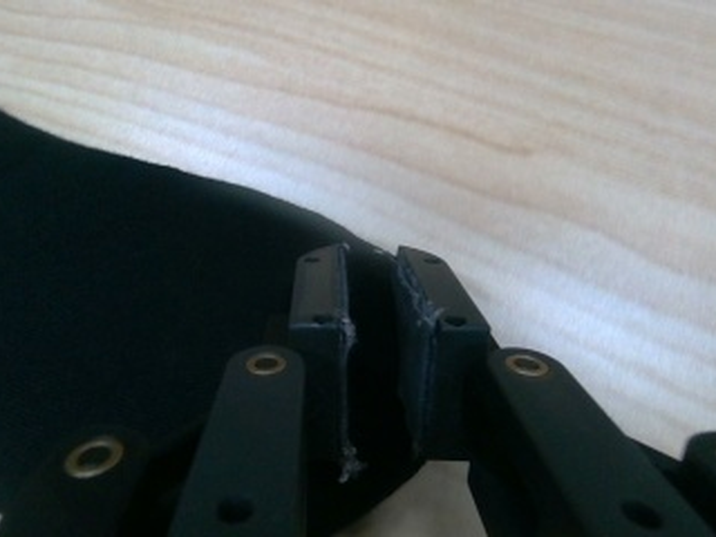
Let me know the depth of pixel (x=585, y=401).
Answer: Close to 6.4 cm.
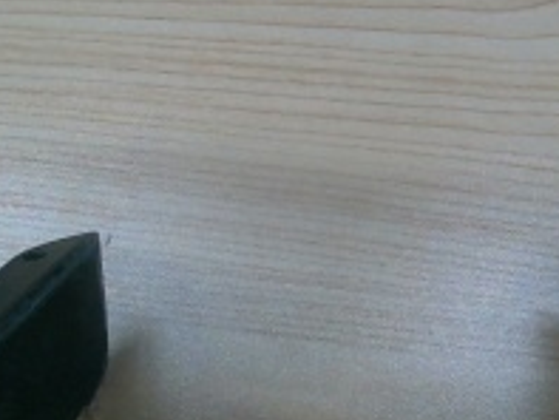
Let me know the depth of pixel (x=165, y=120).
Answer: Close to 12.7 cm.
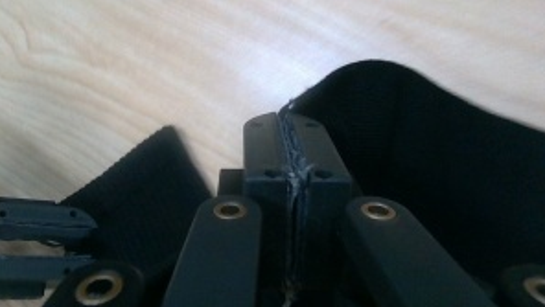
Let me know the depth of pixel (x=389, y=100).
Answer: Close to 17.6 cm.
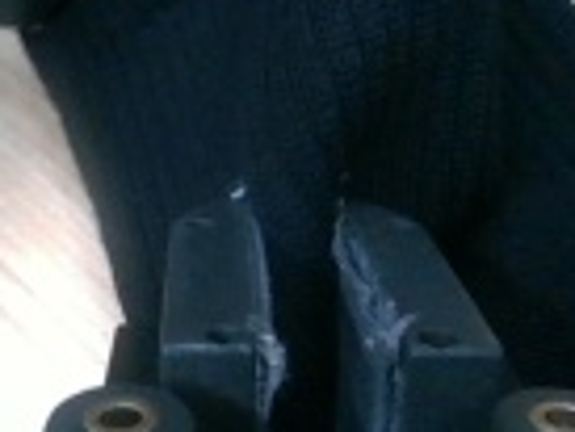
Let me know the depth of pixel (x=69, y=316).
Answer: Close to 13.5 cm.
